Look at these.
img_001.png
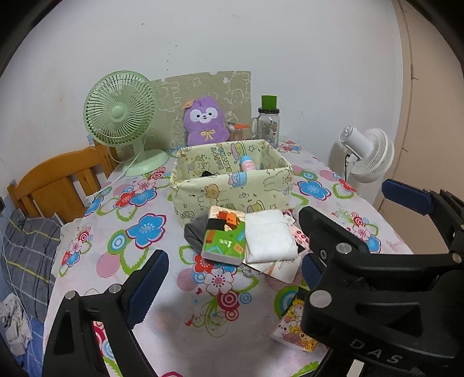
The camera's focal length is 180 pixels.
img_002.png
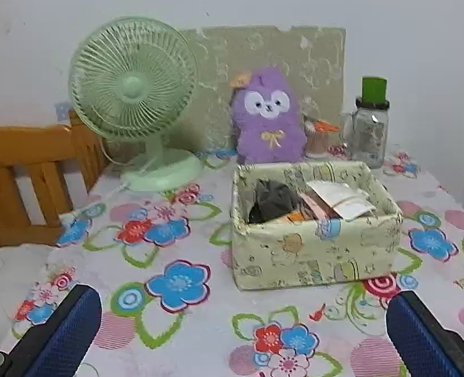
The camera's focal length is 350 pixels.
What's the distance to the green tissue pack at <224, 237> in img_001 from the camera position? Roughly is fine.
0.22 meters
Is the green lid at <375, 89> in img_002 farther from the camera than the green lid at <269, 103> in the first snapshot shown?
Yes
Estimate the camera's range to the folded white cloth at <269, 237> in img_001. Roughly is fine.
0.24 meters
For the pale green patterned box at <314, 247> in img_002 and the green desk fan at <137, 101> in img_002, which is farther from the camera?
The green desk fan
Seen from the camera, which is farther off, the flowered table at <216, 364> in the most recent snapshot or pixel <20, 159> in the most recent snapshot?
Pixel <20, 159> in the most recent snapshot
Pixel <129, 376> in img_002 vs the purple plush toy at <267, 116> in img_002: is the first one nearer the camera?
Yes
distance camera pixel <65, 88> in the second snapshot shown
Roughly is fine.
0.72 meters
